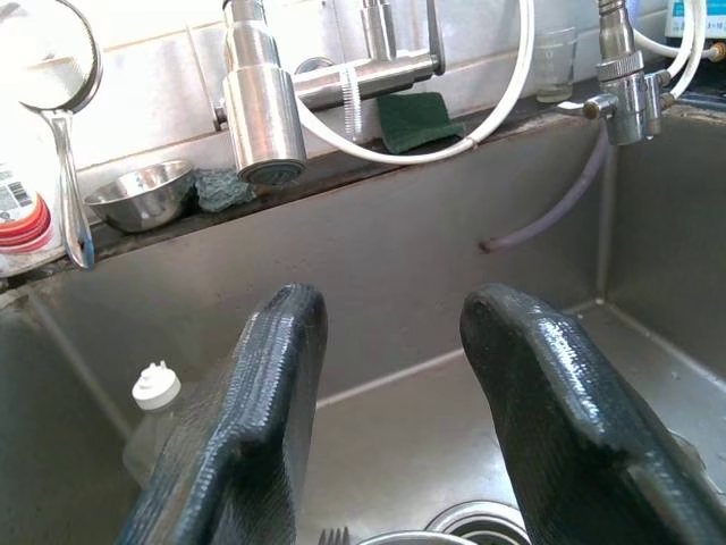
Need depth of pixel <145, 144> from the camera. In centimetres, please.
About 37.2 cm
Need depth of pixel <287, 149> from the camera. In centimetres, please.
About 15.4 cm
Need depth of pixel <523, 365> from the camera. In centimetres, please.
About 7.1 cm
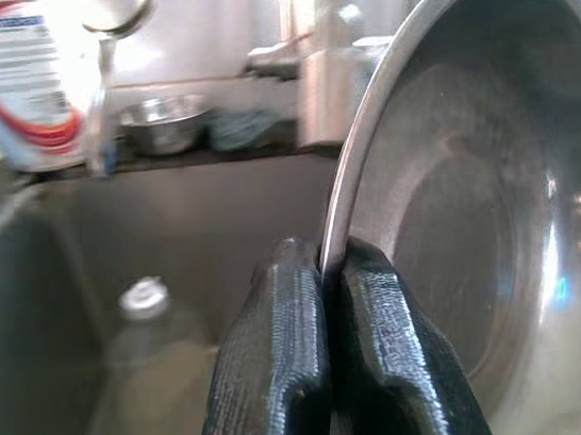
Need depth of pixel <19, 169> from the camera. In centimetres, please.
About 34.6 cm
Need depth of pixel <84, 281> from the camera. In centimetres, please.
About 38.5 cm
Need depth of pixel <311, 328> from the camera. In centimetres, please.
About 6.4 cm
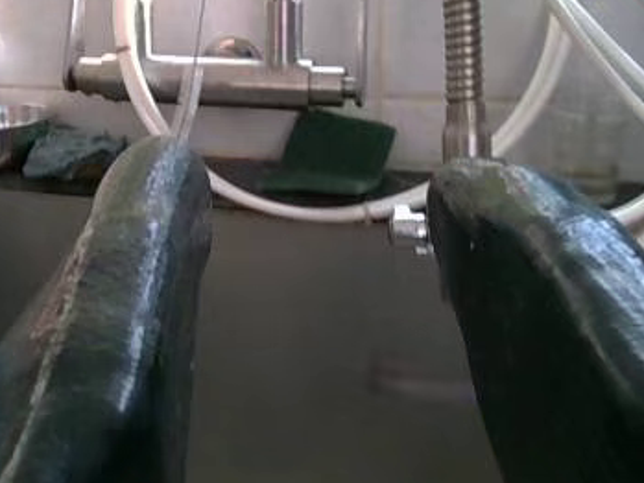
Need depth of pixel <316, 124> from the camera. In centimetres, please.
About 44.9 cm
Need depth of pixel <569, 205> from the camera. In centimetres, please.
About 7.9 cm
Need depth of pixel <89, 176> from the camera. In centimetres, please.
About 45.0 cm
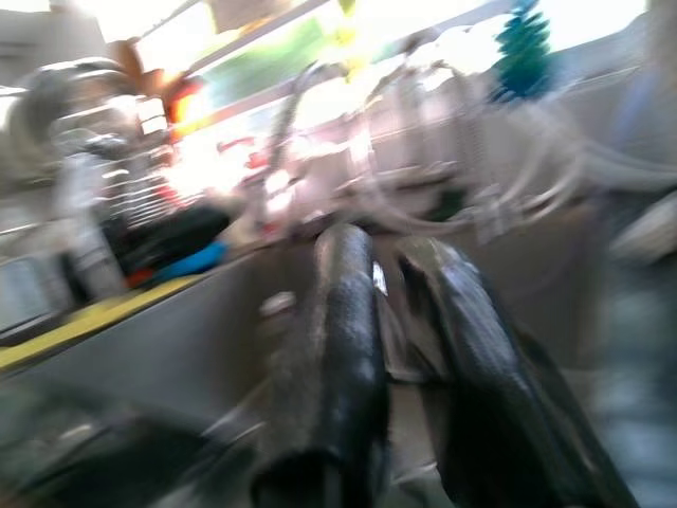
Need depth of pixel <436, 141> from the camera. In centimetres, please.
About 55.4 cm
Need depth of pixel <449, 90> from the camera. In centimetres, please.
About 53.2 cm
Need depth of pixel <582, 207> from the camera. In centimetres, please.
About 44.8 cm
